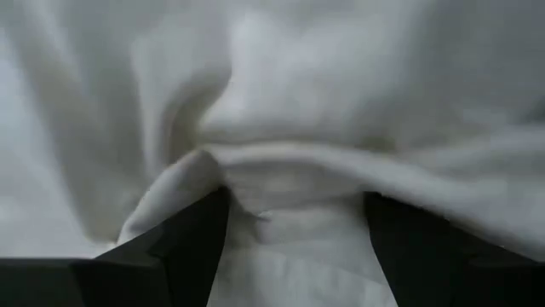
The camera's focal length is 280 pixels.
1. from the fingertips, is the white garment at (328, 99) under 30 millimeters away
No
